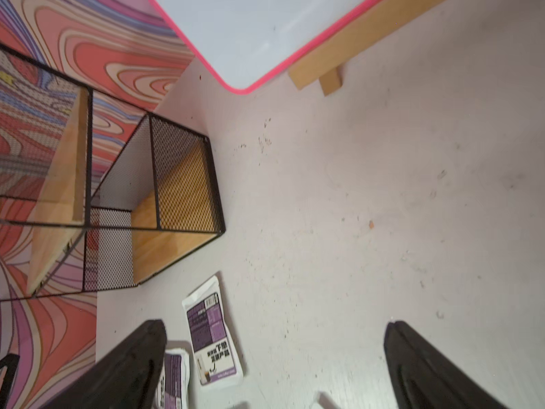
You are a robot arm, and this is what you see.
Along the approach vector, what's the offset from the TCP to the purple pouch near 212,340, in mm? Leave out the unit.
137
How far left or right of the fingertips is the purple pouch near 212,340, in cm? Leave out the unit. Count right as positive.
-9.3
